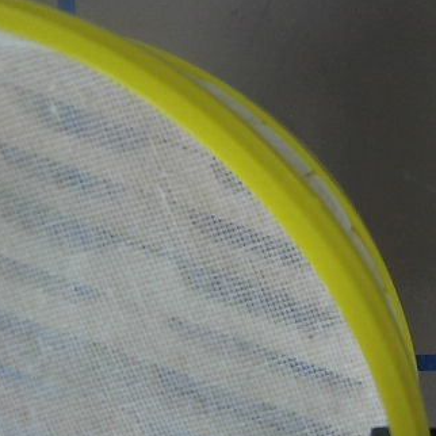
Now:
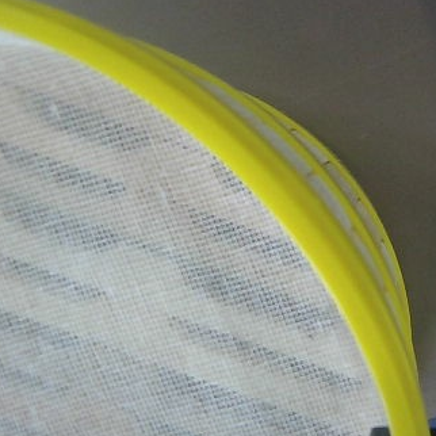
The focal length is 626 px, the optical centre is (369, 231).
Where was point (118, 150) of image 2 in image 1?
moved
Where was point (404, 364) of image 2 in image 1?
moved
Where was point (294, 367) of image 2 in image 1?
moved
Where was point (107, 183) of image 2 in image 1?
moved
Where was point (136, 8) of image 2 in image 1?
out of view
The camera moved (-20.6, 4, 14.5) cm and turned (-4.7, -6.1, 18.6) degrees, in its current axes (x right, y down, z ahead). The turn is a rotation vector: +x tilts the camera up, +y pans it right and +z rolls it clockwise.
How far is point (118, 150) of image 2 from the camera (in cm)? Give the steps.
Match in image 1: it moved, so can't triangulate
Depth by eye ≈ 16.3 cm
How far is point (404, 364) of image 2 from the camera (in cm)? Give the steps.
Match in image 1: it moved, so can't triangulate
Depth by eye ≈ 13.2 cm
